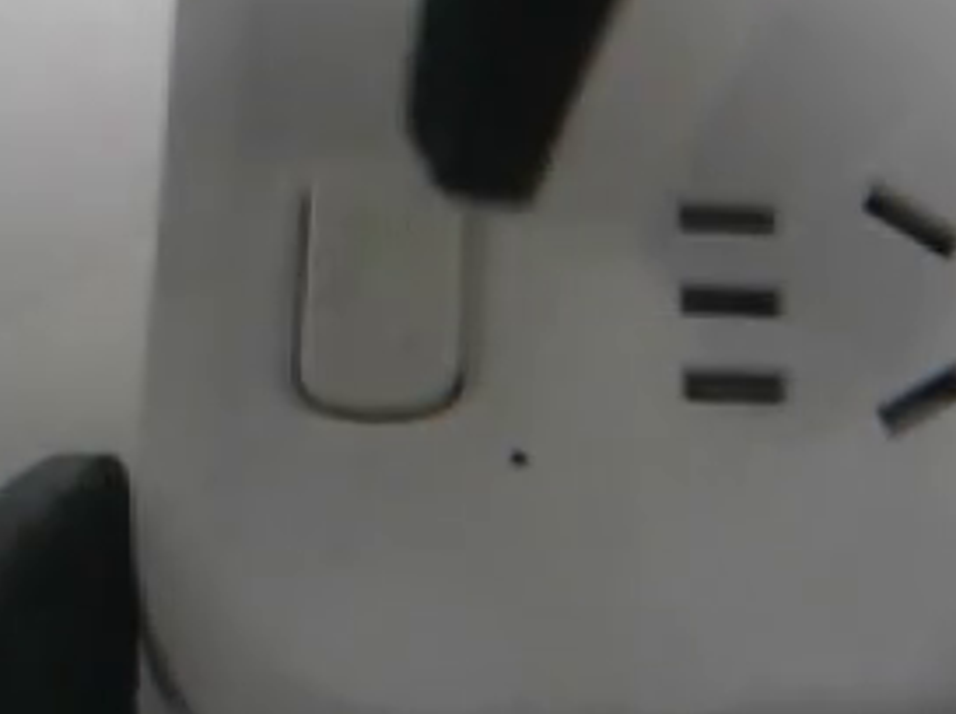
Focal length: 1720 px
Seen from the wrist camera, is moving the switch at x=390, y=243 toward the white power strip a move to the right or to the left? right
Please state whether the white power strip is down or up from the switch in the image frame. down
